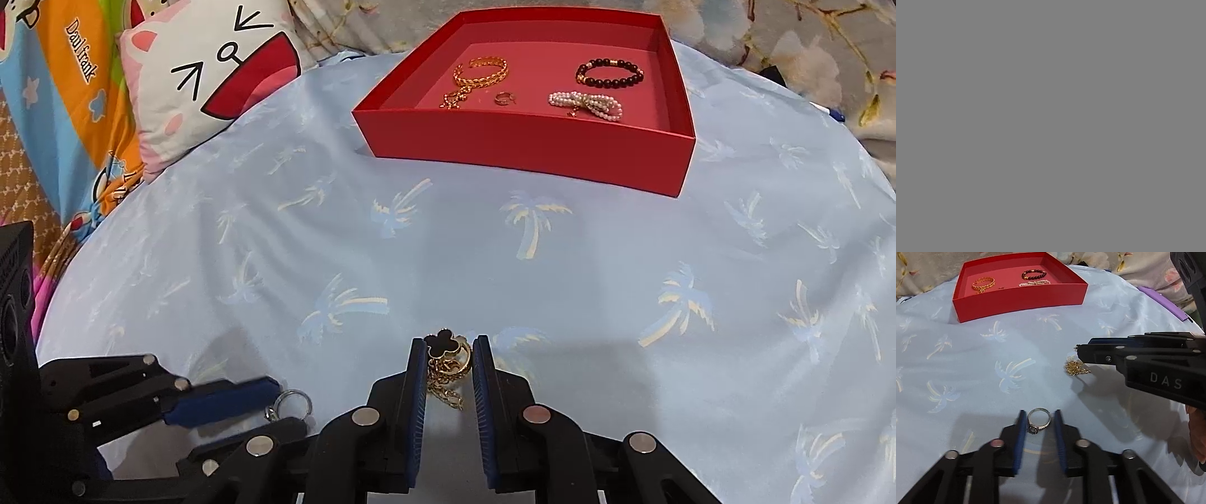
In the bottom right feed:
<question>What's the distance from my viewpoint to the bedsheet located at (965, 372)? Roughly is fine. Use a full sentence.</question>
<answer>Looking through the camera, the bedsheet located at (965, 372) is about 6in away.</answer>
<question>Estimate how far from the lens pixel (1001, 335) is. Roughly is fine. Use a full sentence.</question>
<answer>Seen from the camera, pixel (1001, 335) lies at a depth of 8in.</answer>
<question>Need to know the nearer one: pixel (1060, 422) or pixel (1060, 356). Use a full sentence.</question>
<answer>Of pixel (1060, 422) and pixel (1060, 356), the lower depth value goes to pixel (1060, 422).</answer>
